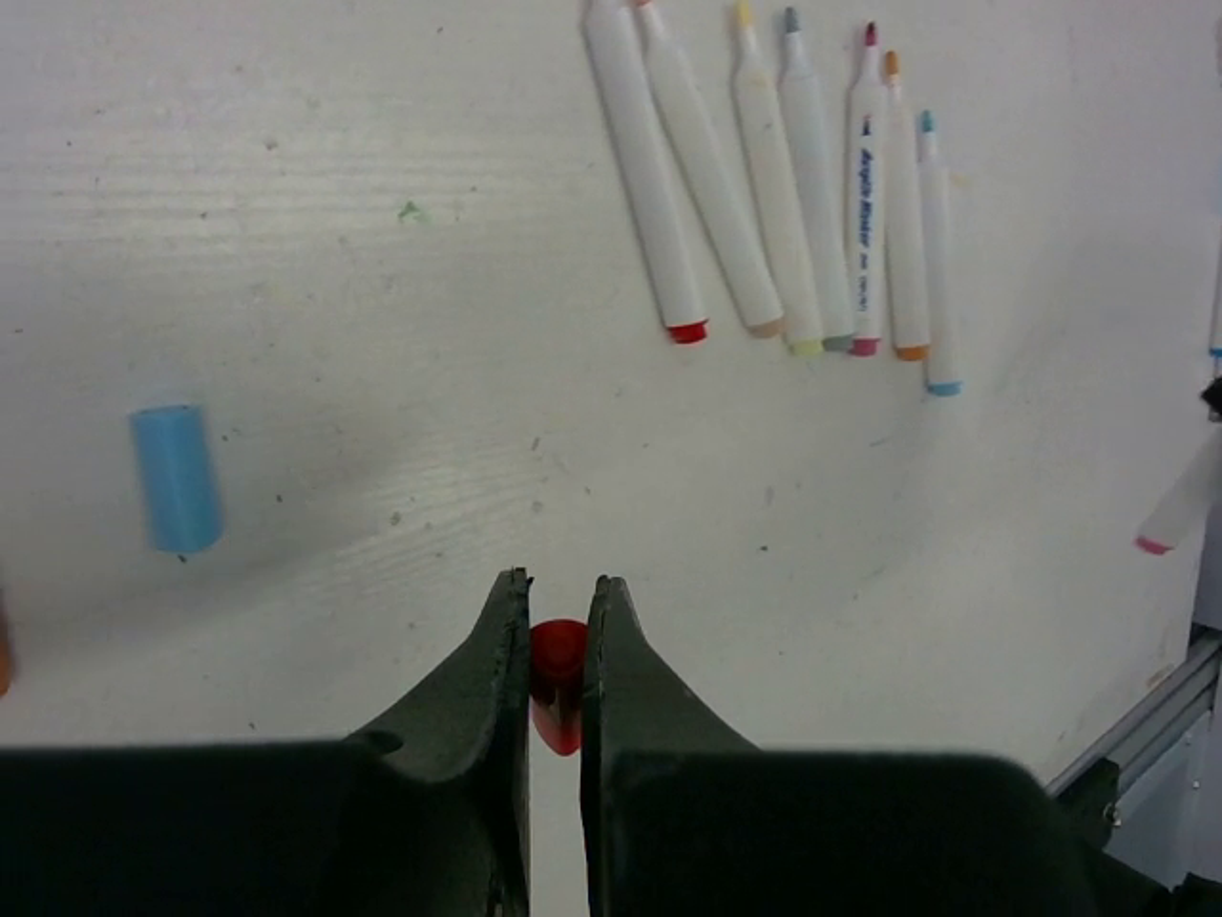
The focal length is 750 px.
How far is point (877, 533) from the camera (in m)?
0.317
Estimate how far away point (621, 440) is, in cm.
23.0
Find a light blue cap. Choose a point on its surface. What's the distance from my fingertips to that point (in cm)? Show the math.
Where the fingertips would meet: pixel (581, 587), depth ~ 14.8 cm
Light blue cap: pixel (172, 440), depth ~ 15.9 cm
Ahead = object depth - fingertip depth = 15.9 - 14.8 = 1.1 cm
Right of the fingertips ~ -8.9 cm
Down from the fingertips ~ -3.0 cm
Straight-line distance = sqrt(ahead**2 + right**2 + down**2) = sqrt(1.1**2 + (-8.9)**2 + (-3.0)**2) = 9.5 cm
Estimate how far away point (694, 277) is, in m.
0.221
